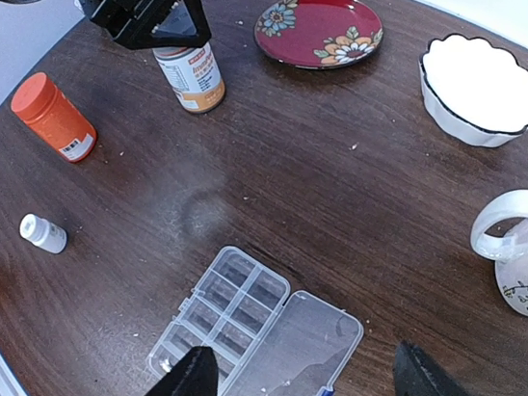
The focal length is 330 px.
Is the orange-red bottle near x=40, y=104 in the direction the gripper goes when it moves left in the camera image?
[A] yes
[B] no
[A] yes
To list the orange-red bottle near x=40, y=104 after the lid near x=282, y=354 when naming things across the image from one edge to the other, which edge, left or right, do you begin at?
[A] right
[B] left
[A] right
